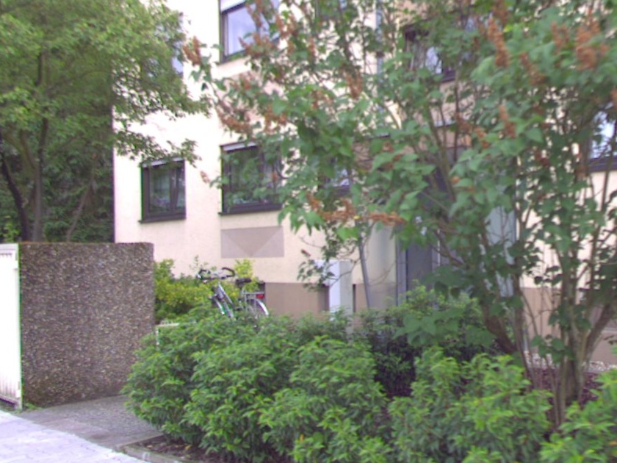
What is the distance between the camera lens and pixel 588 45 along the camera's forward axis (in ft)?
8.32

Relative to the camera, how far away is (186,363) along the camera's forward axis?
9403mm

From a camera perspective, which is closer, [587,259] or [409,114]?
[587,259]

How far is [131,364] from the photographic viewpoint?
8.03 m

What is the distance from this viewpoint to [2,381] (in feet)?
25.5

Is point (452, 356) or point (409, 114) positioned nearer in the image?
point (409, 114)

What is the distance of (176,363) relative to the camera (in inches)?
368

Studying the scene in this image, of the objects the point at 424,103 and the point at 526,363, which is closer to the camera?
the point at 424,103

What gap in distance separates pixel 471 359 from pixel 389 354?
3.68 ft

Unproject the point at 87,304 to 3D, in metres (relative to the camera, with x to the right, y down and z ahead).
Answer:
(-2.12, 0.71, 7.80)

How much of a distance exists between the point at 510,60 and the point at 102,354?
6084mm

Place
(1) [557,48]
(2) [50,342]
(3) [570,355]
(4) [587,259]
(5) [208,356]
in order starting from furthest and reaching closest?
(5) [208,356], (3) [570,355], (2) [50,342], (4) [587,259], (1) [557,48]

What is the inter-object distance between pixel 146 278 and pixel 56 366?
118 cm

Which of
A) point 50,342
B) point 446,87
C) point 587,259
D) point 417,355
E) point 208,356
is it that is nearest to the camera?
point 587,259

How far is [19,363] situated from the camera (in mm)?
7463

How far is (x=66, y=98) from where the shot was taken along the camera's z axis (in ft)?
30.1

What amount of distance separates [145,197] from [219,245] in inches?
129

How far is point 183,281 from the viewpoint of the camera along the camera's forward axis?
38.0ft

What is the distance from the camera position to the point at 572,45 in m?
2.59

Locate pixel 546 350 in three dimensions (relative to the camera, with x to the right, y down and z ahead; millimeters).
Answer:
(2807, 1376, 8314)

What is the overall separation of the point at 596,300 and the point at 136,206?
13655mm

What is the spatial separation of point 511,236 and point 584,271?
1.39 ft

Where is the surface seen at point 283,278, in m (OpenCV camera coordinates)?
(-0.37, 0.77, 12.55)
